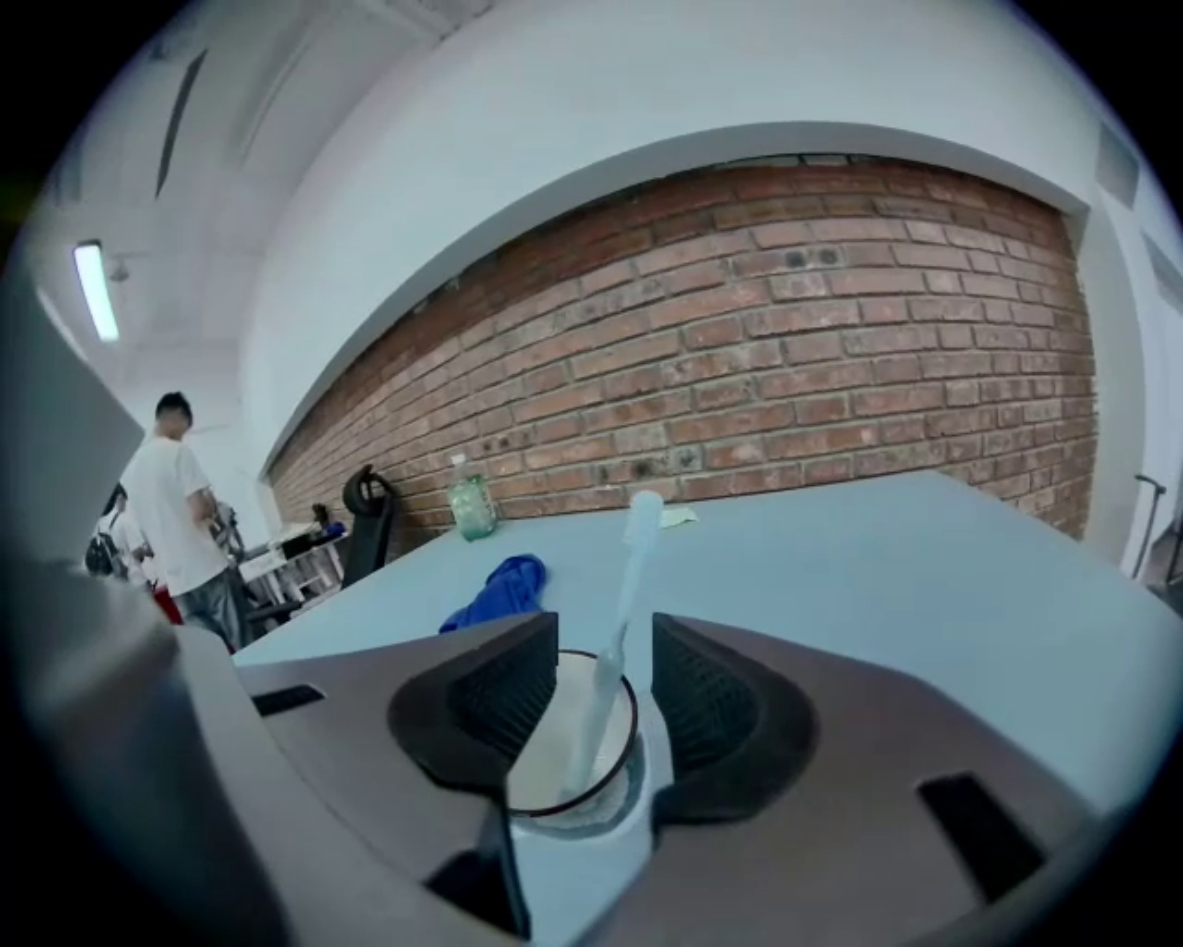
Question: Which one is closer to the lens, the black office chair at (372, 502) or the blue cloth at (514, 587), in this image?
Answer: the blue cloth

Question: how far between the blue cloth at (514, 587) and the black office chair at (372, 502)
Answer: 73.9 centimetres

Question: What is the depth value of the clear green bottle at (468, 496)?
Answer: 61.7 centimetres

